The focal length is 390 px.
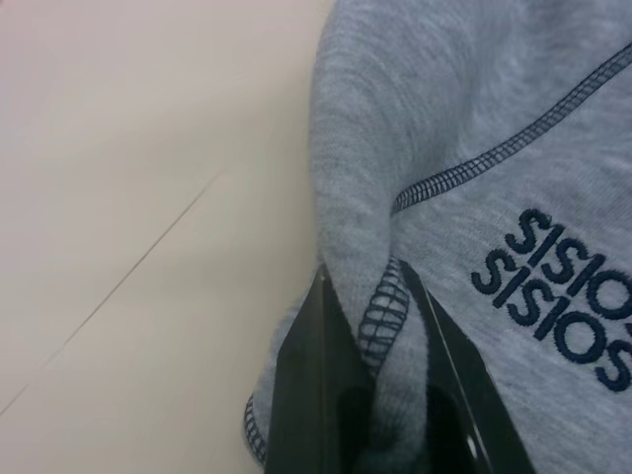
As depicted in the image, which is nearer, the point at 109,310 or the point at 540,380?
the point at 540,380

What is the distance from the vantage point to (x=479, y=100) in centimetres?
11.3

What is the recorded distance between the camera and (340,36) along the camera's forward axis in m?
0.087

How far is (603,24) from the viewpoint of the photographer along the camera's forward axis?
11.5 cm

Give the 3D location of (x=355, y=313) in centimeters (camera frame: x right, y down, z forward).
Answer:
(0.7, 1.3, 6.6)

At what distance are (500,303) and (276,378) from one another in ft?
0.213

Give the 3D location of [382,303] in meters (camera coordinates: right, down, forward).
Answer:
(0.012, 0.011, 0.068)

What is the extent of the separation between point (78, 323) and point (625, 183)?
0.191 m

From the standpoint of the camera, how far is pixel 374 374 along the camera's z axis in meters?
0.063

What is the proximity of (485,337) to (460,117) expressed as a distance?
0.060 m

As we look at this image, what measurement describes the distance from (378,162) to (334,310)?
0.114 feet

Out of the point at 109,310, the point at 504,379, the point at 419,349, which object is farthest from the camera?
the point at 109,310

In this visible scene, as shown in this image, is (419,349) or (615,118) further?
(615,118)

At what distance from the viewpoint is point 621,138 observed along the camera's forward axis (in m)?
0.109

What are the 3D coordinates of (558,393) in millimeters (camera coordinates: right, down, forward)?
(56, 36, 88)

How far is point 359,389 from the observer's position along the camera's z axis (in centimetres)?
6.0

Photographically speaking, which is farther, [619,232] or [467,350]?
[619,232]

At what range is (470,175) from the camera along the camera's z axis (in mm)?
111

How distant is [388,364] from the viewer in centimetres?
6.3

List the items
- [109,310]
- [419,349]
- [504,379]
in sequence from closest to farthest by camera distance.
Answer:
[419,349] < [504,379] < [109,310]

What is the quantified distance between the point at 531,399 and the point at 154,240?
0.454 feet

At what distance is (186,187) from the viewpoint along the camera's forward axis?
0.162 meters

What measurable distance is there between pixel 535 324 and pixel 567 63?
0.082 m
